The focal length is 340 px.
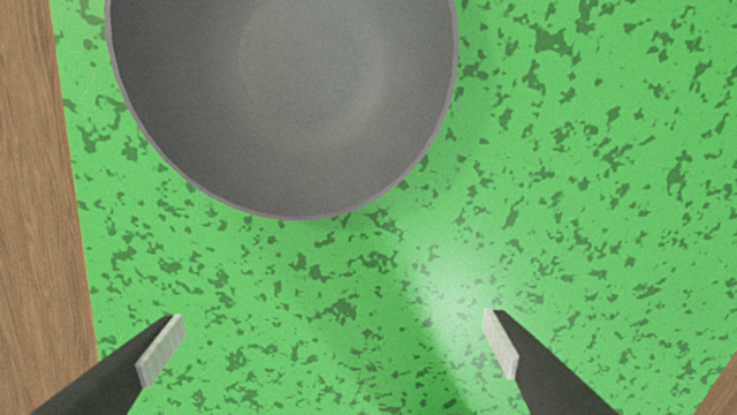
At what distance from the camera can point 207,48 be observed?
21.6 centimetres

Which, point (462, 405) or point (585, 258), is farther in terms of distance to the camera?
point (462, 405)

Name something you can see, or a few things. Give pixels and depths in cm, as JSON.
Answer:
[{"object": "bowl", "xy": [287, 95], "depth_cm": 23.1}]

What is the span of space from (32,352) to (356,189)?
187.6 cm

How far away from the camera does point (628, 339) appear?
0.318 metres

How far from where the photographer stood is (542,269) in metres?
0.289

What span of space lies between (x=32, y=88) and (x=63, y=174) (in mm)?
270

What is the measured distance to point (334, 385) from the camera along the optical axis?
32.8cm

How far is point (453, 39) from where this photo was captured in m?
0.183

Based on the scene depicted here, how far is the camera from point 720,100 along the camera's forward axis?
0.801 feet

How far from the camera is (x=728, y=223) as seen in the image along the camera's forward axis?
0.278 metres

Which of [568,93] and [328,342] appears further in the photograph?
[328,342]

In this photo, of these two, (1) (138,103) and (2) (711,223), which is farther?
(2) (711,223)

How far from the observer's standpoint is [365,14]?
0.702 ft

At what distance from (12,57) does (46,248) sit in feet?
2.082

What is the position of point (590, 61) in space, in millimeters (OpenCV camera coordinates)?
(150, -98, 233)

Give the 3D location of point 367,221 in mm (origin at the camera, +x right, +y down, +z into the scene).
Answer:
(0, 11, 270)

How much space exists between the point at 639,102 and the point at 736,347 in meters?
0.270
